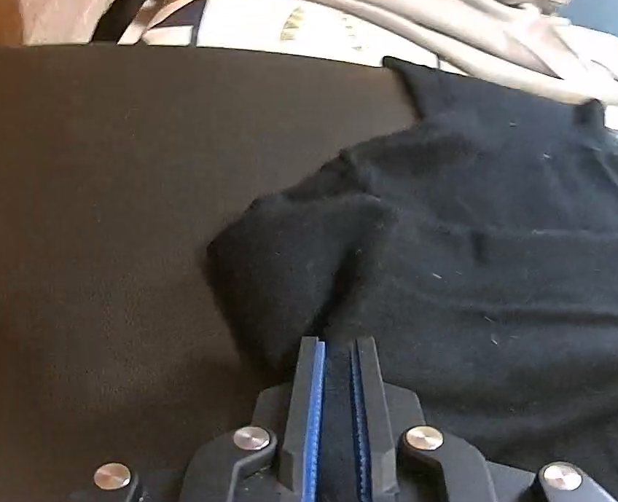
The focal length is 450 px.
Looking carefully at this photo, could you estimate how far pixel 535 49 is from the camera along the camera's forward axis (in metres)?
0.589

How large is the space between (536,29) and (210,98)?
0.650 metres

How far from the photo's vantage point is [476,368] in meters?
0.187

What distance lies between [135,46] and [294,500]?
35.4cm

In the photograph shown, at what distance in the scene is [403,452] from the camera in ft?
0.248

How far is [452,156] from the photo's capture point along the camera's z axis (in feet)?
0.899

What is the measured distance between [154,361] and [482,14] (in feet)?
2.230

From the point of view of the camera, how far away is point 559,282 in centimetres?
22.5

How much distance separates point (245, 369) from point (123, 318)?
0.061 m

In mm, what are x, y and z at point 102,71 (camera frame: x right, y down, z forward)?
(-158, -133, 293)

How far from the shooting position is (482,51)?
579 mm

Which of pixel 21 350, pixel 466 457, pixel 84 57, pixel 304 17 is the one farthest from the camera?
pixel 304 17

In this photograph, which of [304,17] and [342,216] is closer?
[342,216]

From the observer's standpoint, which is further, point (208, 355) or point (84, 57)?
point (84, 57)

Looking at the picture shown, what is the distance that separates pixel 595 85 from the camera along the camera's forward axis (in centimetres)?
57.6

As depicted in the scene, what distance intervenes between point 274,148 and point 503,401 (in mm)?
191

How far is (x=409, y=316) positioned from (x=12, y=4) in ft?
4.280

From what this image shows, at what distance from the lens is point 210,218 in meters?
0.231

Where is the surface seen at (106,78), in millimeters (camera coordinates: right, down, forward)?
(-151, -124, 289)

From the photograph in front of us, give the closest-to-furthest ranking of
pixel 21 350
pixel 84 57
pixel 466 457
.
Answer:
pixel 466 457 → pixel 21 350 → pixel 84 57

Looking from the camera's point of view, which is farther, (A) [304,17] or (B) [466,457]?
(A) [304,17]

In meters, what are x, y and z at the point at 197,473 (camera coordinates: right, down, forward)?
(-0.019, 0.038, 0.068)

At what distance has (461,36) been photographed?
1.871 ft
